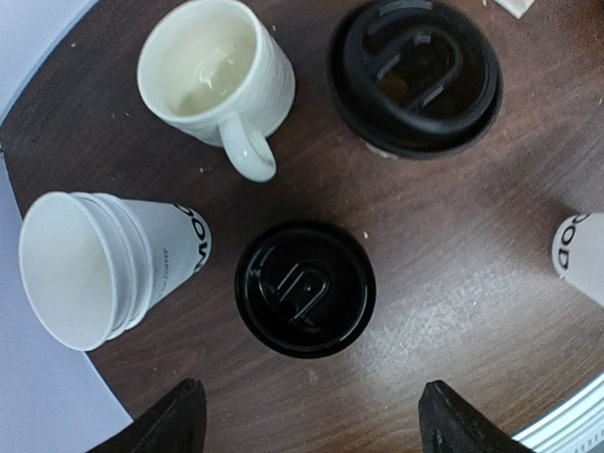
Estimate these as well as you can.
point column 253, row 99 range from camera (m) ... 0.18
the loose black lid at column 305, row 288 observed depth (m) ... 0.21
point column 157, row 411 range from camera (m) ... 0.07
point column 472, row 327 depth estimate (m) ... 0.25
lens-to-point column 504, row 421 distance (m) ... 0.26
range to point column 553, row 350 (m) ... 0.24
